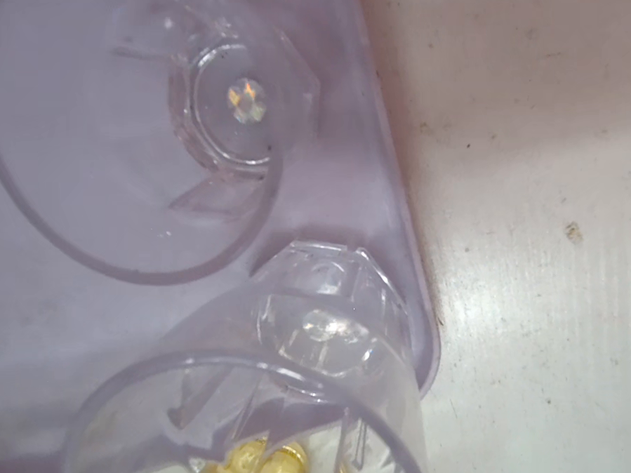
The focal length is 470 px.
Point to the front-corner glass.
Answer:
(257, 429)

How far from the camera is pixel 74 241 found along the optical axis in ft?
0.657

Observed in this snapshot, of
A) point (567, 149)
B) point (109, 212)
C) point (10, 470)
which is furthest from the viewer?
point (10, 470)

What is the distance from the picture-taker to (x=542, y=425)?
0.182m

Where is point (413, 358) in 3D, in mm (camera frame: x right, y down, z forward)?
(39, 45, 180)

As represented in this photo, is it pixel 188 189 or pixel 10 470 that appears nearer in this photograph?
pixel 188 189

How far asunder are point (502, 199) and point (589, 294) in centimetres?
4.9

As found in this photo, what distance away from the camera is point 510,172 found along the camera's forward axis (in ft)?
0.512

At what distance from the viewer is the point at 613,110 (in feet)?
0.468

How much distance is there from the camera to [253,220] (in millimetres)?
180

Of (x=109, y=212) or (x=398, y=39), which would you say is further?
(x=109, y=212)

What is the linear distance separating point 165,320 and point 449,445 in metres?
0.129

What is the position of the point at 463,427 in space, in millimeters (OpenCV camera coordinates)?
(64, 77, 190)

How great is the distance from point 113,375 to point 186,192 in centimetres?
8.7

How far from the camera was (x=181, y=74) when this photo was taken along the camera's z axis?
17.0cm

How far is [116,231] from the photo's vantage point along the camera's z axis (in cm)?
19.5

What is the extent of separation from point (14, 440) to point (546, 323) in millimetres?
245

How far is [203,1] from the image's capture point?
162 millimetres
